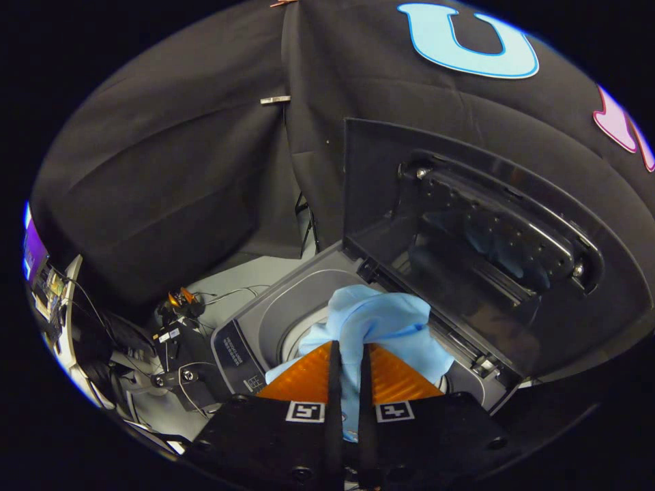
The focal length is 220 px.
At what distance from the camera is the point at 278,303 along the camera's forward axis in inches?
11.87

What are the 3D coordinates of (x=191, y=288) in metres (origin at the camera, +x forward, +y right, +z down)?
(1.241, -0.897, 0.301)

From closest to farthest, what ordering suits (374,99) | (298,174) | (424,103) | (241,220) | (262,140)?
(424,103) → (374,99) → (262,140) → (298,174) → (241,220)

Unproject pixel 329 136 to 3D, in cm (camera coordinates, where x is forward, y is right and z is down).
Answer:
(69.8, -0.2, -44.0)

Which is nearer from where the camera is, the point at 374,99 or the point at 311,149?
the point at 374,99

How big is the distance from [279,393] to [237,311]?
0.235 m

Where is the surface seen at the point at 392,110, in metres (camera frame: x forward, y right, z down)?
(0.453, 0.152, -0.401)

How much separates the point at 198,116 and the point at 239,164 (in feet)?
0.992

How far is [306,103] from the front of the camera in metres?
0.650

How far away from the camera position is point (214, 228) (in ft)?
3.108

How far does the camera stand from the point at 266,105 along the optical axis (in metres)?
0.653

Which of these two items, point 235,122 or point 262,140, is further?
point 262,140

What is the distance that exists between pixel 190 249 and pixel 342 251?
0.923 metres

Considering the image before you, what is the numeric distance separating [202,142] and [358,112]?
1.803 ft

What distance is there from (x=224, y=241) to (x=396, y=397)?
1113 millimetres

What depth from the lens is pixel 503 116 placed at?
0.250 m

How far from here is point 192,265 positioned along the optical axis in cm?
102.2

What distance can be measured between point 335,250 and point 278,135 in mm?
710

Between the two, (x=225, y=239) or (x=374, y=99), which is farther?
(x=225, y=239)

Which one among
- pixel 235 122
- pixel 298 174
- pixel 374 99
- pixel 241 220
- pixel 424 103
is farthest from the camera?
pixel 241 220

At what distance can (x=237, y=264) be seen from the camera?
1.280m

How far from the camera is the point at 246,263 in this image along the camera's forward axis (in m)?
1.293

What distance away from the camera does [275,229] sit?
115.3 centimetres
